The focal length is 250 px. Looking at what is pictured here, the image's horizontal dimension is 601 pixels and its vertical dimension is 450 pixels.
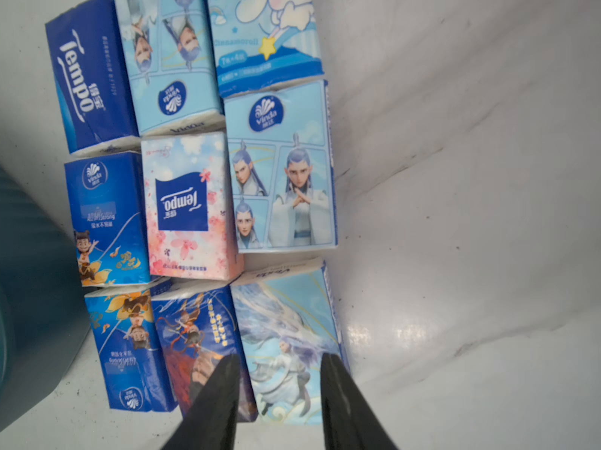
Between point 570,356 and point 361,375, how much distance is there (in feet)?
0.323

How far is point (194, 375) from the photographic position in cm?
14.0

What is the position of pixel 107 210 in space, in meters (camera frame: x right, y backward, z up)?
(-0.115, -0.140, 0.008)

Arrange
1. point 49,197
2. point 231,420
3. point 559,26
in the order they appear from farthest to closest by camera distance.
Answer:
point 49,197 → point 559,26 → point 231,420

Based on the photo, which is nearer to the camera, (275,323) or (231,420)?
(231,420)

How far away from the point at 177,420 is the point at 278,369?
11.7cm

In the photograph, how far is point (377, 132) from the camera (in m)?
0.138

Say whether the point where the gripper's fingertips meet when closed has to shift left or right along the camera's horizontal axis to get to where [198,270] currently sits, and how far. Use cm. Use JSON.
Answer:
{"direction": "left", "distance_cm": 4.8}

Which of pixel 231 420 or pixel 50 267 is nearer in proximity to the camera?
pixel 231 420

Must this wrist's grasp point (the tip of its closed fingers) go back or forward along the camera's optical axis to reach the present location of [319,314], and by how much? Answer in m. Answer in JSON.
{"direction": "forward", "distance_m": 0.030}

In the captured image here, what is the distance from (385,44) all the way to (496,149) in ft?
0.237

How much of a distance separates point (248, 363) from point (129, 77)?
0.161 meters

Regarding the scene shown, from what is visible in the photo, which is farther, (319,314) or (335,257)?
(335,257)

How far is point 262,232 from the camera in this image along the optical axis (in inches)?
4.89

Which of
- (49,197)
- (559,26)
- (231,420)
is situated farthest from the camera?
(49,197)

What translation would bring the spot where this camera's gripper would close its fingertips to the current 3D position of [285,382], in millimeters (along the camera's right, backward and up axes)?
(0, -35, -25)

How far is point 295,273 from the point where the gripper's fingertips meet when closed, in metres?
0.042

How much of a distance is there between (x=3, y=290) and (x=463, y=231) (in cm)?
24.0

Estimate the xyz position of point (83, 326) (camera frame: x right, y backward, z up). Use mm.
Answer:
(-156, -168, -68)

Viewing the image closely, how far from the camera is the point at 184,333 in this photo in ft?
0.459

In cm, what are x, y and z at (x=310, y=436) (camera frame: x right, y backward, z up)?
(0.6, -16.2, -12.6)

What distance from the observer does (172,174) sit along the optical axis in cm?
13.2

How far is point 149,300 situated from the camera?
14.5cm

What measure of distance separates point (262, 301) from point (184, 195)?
0.067 meters

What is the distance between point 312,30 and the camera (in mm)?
115

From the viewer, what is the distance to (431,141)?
134 mm

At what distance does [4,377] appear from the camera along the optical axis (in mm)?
117
